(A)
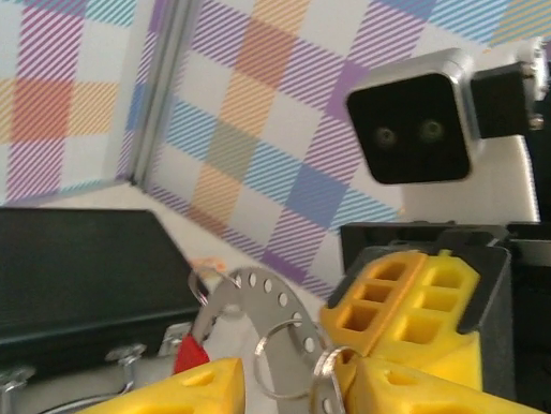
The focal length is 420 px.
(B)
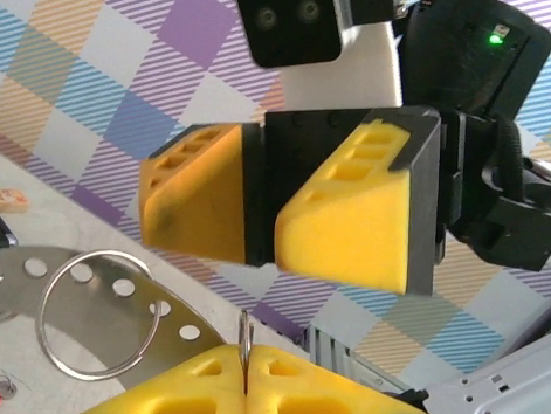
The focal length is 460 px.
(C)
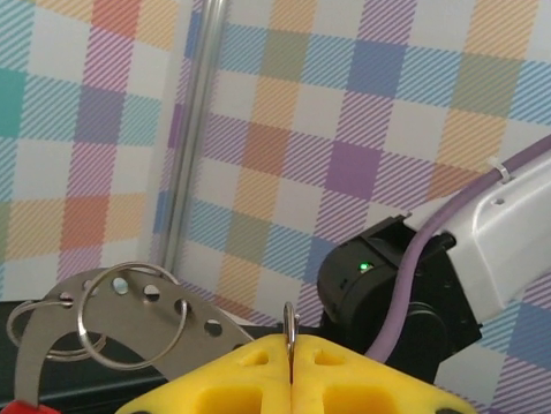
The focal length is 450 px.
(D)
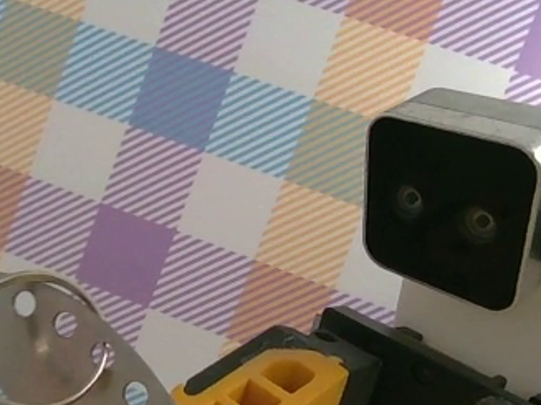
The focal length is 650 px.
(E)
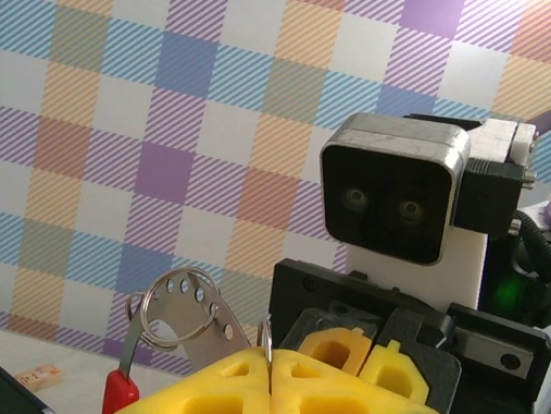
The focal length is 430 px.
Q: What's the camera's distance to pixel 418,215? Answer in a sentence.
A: Pixel 418,215 sits about 13.3 cm away.
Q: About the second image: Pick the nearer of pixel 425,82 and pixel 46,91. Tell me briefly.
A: Closer: pixel 425,82
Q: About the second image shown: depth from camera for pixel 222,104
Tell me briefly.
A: 66.8 cm from the camera.
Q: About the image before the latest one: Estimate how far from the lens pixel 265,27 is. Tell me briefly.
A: Maybe 69.1 cm.
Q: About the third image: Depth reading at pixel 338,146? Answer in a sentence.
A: The depth is 79.5 cm.
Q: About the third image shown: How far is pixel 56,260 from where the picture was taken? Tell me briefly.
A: Estimated at 72.5 cm.
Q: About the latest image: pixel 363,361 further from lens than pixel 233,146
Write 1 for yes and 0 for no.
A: 0
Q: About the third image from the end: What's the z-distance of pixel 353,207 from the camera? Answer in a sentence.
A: I'd estimate 79.0 cm.
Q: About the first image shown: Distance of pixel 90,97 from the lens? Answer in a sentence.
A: The camera is 67.0 cm from pixel 90,97.
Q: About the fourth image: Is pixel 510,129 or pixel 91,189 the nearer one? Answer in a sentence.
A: That would be pixel 510,129.
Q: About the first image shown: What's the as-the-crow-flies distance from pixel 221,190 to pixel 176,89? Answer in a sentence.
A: I get 19.9 cm.
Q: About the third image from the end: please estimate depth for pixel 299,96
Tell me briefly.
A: Somewhere near 82.1 cm.
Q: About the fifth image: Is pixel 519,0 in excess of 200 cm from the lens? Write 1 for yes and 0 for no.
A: 0
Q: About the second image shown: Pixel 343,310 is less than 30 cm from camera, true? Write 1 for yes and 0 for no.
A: 0
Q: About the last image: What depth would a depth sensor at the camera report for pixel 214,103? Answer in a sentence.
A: Pixel 214,103 sits about 68.5 cm away.
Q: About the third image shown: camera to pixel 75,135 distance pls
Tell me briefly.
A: Close to 69.6 cm.
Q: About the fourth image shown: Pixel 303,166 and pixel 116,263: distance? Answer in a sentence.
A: It's about 22.4 cm.
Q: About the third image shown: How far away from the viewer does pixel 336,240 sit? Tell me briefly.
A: Looks like 80.9 cm.
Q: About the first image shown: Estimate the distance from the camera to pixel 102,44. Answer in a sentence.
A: It's 64.2 cm away.
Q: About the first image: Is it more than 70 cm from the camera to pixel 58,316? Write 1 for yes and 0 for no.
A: 0
